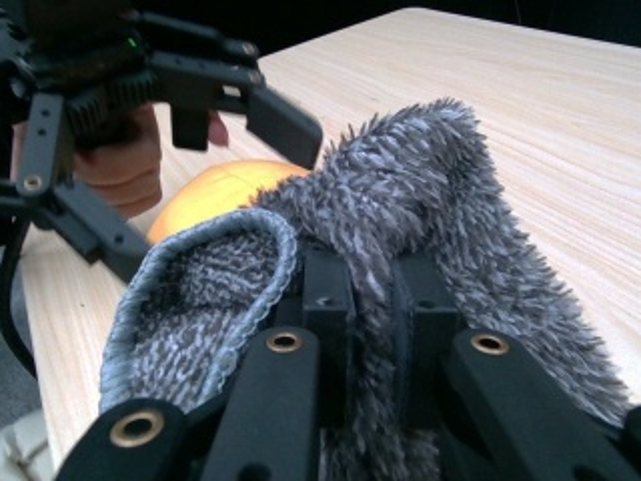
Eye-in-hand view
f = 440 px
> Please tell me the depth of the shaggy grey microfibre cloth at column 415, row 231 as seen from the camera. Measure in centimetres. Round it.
9 cm
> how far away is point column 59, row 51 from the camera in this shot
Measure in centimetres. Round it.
17 cm
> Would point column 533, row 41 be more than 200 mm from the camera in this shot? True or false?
true
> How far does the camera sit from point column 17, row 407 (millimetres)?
1073 mm
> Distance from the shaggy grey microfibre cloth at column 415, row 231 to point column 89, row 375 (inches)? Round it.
8 in
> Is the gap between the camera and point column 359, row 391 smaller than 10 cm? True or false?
true
